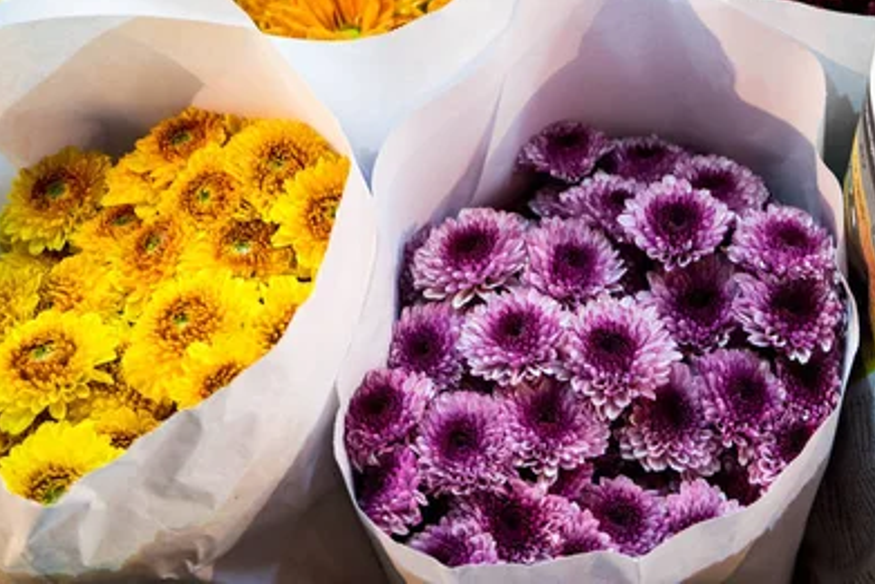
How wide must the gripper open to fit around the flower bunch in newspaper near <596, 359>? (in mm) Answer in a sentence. It measures about 200 millimetres.
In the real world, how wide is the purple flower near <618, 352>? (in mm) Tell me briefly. Close to 44 millimetres.
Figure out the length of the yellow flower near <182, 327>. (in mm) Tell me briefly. 57 millimetres end to end.
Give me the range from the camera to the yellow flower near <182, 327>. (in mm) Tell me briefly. Close to 645 millimetres.
